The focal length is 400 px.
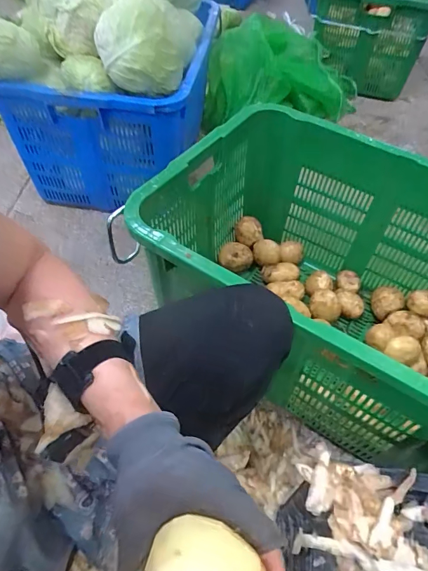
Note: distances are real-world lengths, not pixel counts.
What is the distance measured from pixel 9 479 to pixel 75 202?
903mm

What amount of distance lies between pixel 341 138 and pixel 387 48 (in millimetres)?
1523

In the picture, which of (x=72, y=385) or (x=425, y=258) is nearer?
(x=72, y=385)

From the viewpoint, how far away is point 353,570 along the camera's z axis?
41.4 centimetres

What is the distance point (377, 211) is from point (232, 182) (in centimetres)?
34.4

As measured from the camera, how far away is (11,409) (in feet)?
1.353

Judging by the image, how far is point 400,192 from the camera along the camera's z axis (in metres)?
0.845

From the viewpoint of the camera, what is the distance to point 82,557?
45.5 cm

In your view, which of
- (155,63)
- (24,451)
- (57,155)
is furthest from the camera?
(57,155)

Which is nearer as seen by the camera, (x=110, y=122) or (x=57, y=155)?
(x=110, y=122)

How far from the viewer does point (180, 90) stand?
886 mm

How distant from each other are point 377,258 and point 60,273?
791mm

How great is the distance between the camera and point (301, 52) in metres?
1.733

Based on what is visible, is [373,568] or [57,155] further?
[57,155]

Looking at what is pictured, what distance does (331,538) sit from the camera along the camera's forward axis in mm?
424

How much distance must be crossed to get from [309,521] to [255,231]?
703 mm

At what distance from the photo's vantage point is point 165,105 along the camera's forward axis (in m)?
0.873

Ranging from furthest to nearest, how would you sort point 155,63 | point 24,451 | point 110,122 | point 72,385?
1. point 110,122
2. point 155,63
3. point 24,451
4. point 72,385

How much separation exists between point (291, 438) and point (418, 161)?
0.594 m

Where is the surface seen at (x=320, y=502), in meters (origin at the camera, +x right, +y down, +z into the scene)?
(0.116, 0.237, 0.434)

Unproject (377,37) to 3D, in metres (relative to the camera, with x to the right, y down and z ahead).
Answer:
(0.775, -1.176, 1.862)

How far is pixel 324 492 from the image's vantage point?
0.436 meters

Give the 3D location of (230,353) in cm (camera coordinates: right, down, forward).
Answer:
(1.8, 7.1, 41.6)
